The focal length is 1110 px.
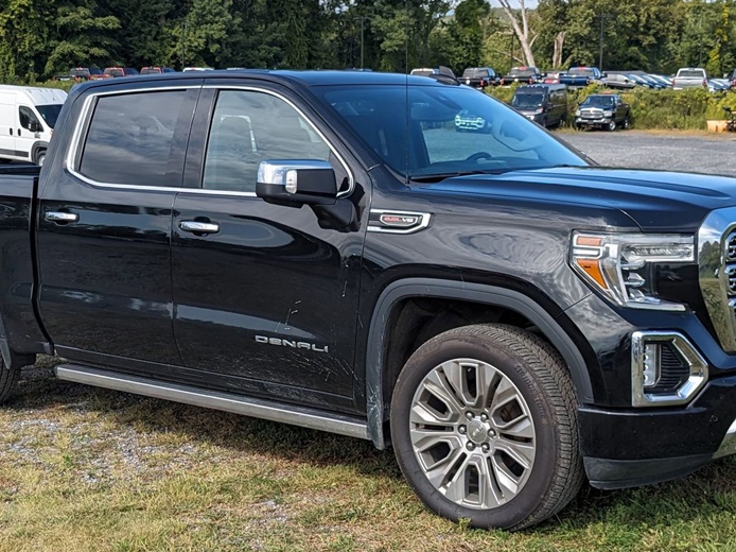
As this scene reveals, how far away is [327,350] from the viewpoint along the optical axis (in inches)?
191

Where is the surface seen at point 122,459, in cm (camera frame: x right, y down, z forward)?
(-126, 94, 564)

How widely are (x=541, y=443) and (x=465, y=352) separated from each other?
47 cm

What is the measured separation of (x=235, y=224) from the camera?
509 cm

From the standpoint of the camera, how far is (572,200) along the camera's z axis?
14.2 feet

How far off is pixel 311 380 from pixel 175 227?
102 centimetres

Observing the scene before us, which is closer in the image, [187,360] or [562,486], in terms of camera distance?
[562,486]

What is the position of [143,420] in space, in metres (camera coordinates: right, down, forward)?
(-1.29, 0.83, 6.36)

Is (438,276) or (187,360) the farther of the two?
(187,360)

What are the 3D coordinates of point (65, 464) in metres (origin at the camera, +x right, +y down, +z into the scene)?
(-1.52, 0.95, 5.53)

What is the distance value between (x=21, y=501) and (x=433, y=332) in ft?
6.57

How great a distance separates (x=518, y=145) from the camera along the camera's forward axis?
5559 mm

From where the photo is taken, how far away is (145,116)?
18.6 feet

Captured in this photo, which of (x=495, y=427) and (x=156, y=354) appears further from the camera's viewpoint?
(x=156, y=354)

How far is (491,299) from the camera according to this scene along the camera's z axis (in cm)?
437

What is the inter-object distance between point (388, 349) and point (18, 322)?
2424mm

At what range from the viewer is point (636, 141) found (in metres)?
41.0

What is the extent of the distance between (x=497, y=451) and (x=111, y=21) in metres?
75.2

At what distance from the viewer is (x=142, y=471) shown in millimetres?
5427

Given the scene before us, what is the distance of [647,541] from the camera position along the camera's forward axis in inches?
171

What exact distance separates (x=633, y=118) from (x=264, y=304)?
48280mm
